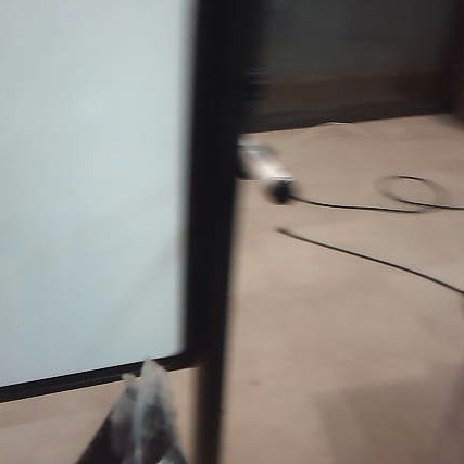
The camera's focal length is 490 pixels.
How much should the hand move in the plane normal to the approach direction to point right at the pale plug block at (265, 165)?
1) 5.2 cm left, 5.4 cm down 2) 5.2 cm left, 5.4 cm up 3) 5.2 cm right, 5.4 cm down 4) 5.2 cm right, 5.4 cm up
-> 3
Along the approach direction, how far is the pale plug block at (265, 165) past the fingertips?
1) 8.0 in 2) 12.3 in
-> 1
